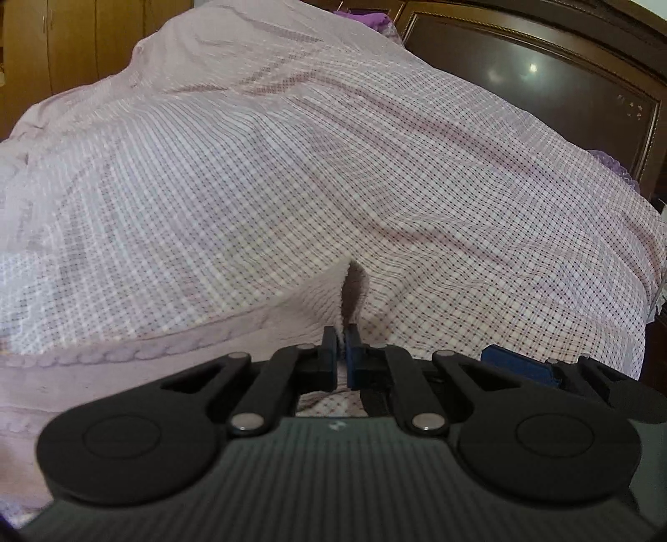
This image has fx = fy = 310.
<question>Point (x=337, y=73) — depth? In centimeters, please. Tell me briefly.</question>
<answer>Point (x=337, y=73) is at a depth of 41.4 cm.</answer>
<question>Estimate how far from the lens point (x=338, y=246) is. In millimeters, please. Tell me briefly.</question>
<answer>The distance between the lens and point (x=338, y=246) is 279 mm.</answer>
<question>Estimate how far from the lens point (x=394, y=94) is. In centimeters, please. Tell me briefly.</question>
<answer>Along the camera's viewing axis, point (x=394, y=94) is 37.2 cm out.</answer>
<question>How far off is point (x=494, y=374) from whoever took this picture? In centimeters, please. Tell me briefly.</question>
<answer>The range from the camera to point (x=494, y=374) is 7.9 cm.</answer>
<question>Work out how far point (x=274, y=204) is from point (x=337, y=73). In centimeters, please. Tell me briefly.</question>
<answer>The actual distance between point (x=274, y=204) and point (x=337, y=73) is close to 26.9 cm.</answer>
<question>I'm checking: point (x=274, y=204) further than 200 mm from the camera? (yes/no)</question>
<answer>Yes</answer>
